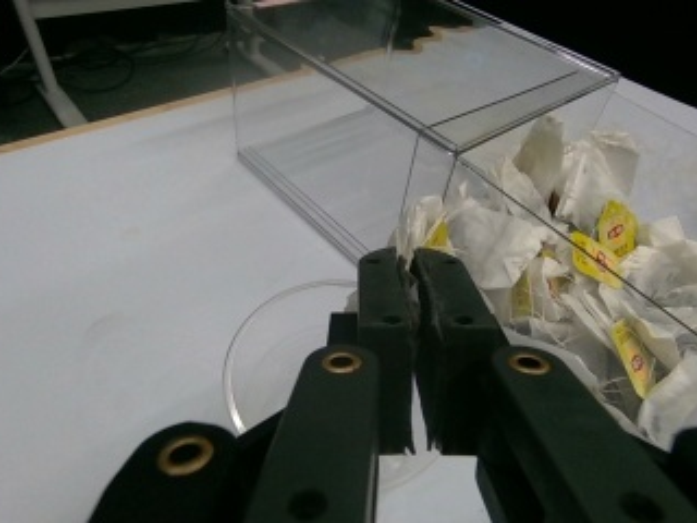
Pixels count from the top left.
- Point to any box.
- (421,99)
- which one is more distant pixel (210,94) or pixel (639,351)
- Pixel (210,94)
